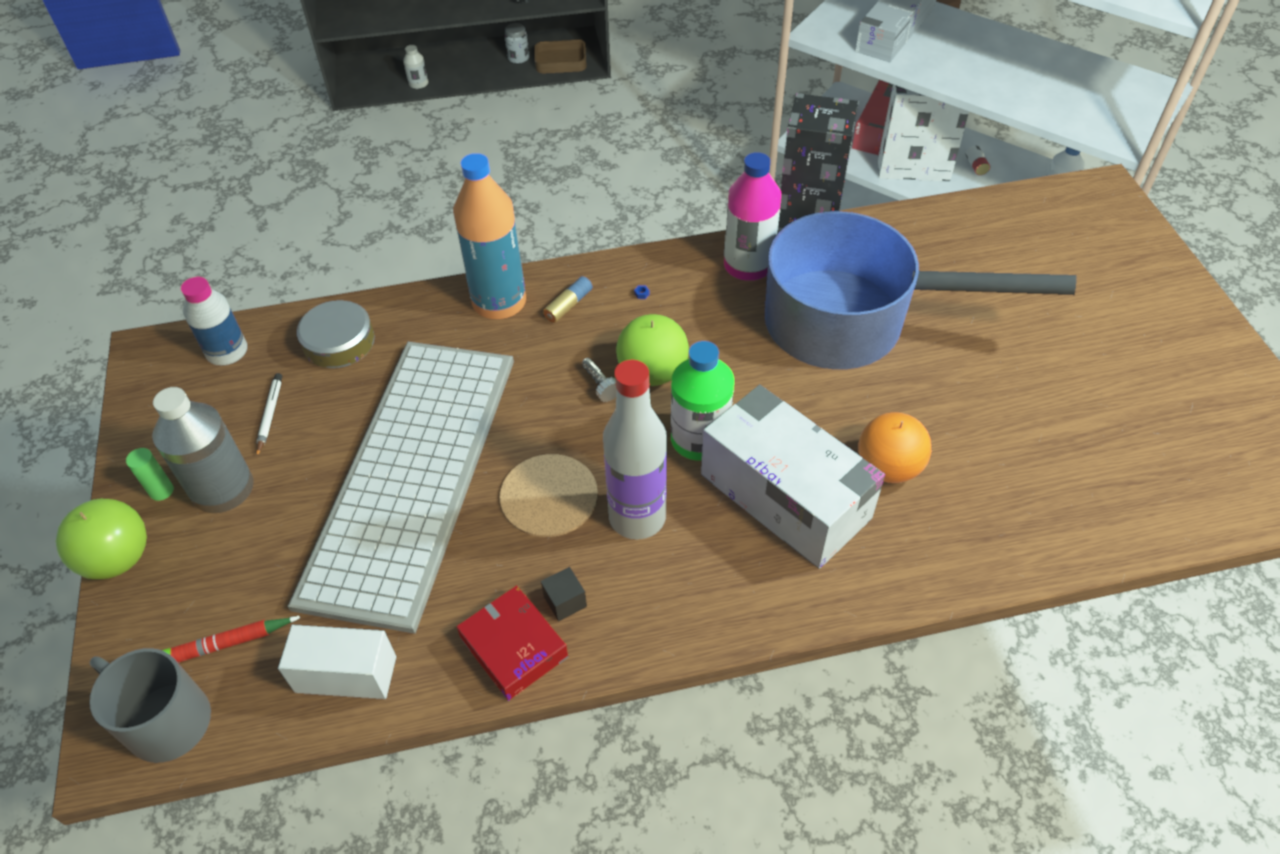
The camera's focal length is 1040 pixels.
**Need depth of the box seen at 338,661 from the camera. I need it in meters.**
0.94 metres

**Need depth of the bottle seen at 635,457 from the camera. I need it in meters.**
0.96 metres

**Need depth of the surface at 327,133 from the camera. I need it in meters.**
2.80 metres

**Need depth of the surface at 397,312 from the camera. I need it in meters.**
1.28 metres

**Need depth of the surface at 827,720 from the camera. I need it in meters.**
1.78 metres

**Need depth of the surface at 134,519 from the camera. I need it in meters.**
1.04 metres

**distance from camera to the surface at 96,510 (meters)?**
1.02 metres

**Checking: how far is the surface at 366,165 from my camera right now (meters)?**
2.72 metres

